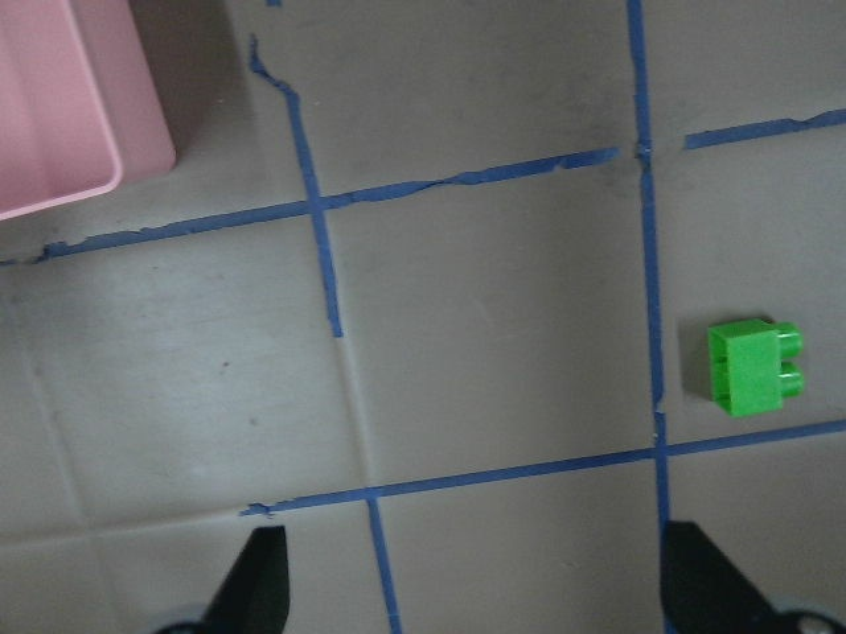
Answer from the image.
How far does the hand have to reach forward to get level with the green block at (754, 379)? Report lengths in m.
0.286 m.
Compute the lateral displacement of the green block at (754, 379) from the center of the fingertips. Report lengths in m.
Right by 0.225 m.
